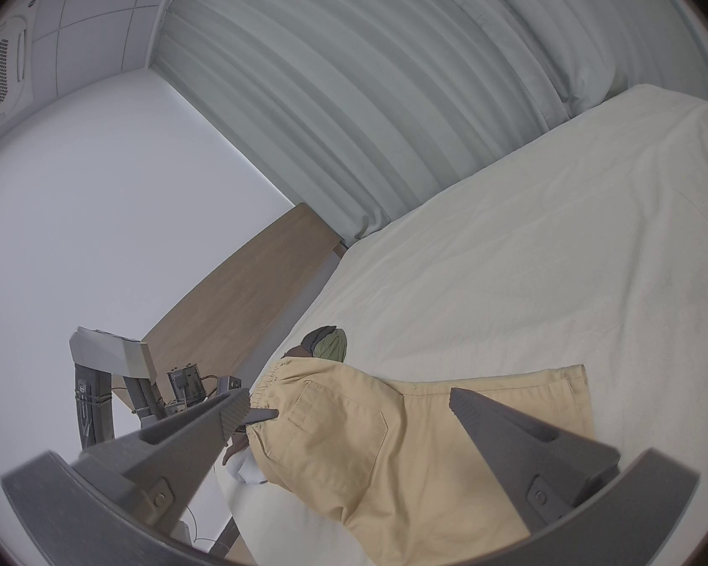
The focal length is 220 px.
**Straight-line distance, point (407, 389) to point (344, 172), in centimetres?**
124.1 centimetres

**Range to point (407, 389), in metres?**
0.328 metres

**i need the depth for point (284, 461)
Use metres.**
0.215 metres

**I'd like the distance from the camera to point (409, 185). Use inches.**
43.9 inches

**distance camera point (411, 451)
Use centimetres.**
23.1 centimetres

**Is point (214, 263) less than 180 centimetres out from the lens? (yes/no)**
yes

